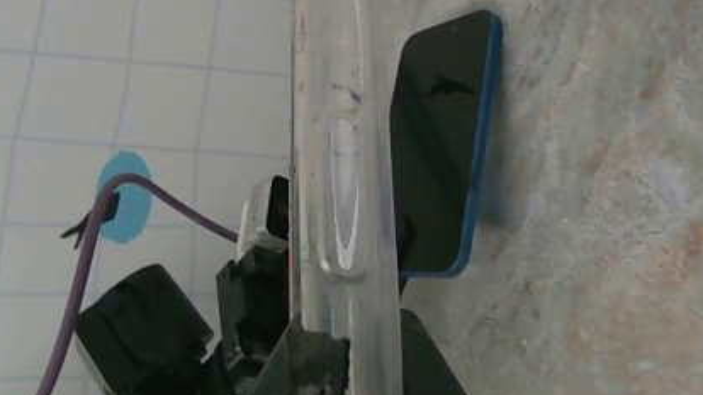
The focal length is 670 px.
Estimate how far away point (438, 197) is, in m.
0.348
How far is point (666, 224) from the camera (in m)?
0.235
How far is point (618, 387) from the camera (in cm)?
24.9
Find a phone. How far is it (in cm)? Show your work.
Pixel: (447, 72)
Opposite edges: (416, 276), (455, 19)
Span in pixels = sqrt((455 - 416)^2 + (276 - 19)^2) = 260 px
Physical span: about 14.8 cm
Depth = focal length * physical span / span in pixels = 670 * 14.8 / 260 = 38.1 cm
